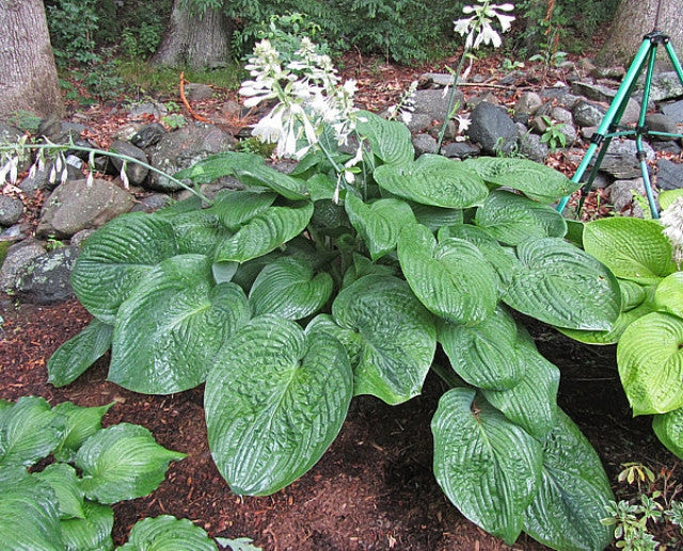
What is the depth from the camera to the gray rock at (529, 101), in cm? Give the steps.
Edge pixels: (515, 104), (542, 104)
True span across the line of sight: about 20.9 cm
Span in the image = 542 - 515 = 27 px
Focal length: about 510 px
Distance from the camera = focal length * true span / span in the image = 510 * 20.9 / 27 = 394.8 cm
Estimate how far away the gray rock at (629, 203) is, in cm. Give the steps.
Edge pixels: (607, 198), (646, 198)
True span across the line of sight: about 24.8 cm
Span in the image = 646 - 607 = 39 px
Distance from the camera = focal length * true span / span in the image = 510 * 24.8 / 39 = 324.3 cm
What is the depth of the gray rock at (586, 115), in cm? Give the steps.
Edge pixels: (571, 112), (604, 112)
True span across the line of sight: about 25.2 cm
Span in the image = 604 - 571 = 33 px
Distance from the camera = focal length * true span / span in the image = 510 * 25.2 / 33 = 389.5 cm
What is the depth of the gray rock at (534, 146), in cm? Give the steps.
Edge pixels: (519, 149), (548, 149)
True span across the line of sight: about 21.0 cm
Span in the image = 548 - 519 = 29 px
Distance from the camera = focal length * true span / span in the image = 510 * 21.0 / 29 = 369.3 cm
